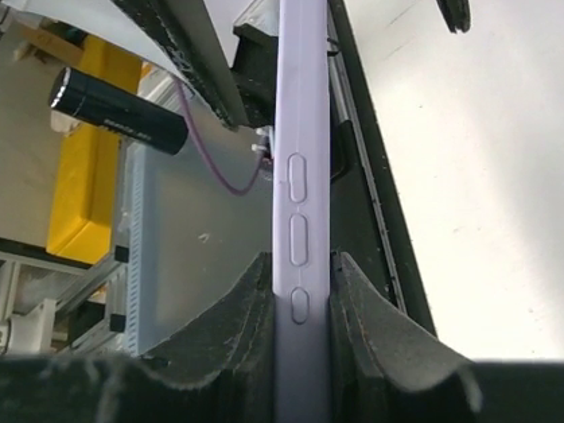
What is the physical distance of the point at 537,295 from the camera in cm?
36.2

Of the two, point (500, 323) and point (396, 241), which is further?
point (396, 241)

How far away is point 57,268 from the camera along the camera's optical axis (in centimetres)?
255.9

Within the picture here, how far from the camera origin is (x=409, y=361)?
72 mm

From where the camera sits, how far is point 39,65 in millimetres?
2796

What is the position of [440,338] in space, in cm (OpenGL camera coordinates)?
(12.6, -10.1, -41.1)

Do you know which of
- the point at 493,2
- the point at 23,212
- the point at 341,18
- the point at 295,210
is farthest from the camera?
the point at 23,212

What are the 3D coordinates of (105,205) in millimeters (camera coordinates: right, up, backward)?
(-770, 28, -2336)

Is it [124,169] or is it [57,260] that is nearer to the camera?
[124,169]

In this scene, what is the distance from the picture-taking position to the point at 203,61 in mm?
189

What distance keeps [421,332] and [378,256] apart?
40.5 centimetres

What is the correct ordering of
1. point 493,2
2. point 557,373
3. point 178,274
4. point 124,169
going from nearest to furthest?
point 557,373, point 493,2, point 178,274, point 124,169

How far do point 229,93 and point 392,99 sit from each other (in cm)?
35.9

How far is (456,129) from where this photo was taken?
456 mm

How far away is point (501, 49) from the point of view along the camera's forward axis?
0.44 metres

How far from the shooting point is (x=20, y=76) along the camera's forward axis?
2706 millimetres

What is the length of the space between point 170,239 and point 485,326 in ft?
1.74

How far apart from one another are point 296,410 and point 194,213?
0.68m

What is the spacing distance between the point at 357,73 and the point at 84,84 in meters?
0.40

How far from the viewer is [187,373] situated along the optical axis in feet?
0.22

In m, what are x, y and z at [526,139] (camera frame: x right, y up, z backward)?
(0.194, 0.057, -0.402)

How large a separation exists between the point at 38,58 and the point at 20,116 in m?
0.37

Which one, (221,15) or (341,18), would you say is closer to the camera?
(341,18)
